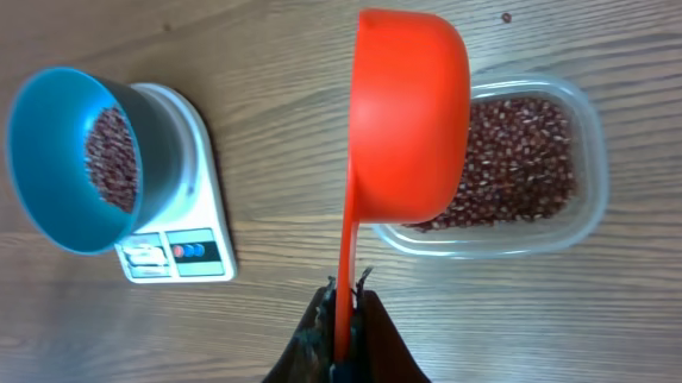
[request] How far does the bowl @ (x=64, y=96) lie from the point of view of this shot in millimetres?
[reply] 372 mm
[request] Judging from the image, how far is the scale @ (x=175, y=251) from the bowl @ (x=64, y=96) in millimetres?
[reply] 189 mm
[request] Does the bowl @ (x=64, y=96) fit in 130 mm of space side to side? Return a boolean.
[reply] False
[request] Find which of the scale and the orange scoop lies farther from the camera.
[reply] The scale
